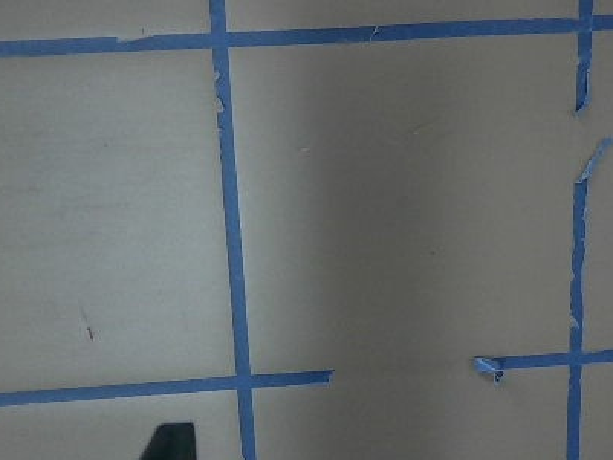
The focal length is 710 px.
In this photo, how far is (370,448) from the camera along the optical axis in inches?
20.78

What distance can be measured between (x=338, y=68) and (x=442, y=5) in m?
0.078

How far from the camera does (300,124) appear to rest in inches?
18.35

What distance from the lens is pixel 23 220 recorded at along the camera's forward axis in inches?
18.96

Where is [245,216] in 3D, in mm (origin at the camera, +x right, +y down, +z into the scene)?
(-41, -9, 482)

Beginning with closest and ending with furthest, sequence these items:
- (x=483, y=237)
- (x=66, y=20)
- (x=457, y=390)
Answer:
(x=66, y=20) → (x=483, y=237) → (x=457, y=390)

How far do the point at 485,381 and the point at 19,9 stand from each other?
1.315 ft

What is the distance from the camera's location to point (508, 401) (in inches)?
20.38

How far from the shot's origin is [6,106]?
46.2cm

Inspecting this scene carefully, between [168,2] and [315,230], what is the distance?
0.176m

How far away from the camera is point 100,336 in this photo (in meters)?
0.503

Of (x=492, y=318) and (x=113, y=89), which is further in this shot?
(x=492, y=318)

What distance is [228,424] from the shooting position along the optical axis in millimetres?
521

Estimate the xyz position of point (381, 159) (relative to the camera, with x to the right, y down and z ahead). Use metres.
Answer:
(0.050, -0.047, 0.472)

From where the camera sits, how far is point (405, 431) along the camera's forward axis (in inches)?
20.65

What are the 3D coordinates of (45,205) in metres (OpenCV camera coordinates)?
(-0.172, -0.017, 0.479)

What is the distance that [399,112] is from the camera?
464mm

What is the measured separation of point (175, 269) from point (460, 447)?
0.246 m

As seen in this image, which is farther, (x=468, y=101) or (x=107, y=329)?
(x=107, y=329)

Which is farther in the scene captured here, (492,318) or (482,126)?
(492,318)

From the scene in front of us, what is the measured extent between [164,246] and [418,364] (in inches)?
7.74

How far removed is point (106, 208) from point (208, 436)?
179 millimetres

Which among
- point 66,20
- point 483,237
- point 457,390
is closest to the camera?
point 66,20
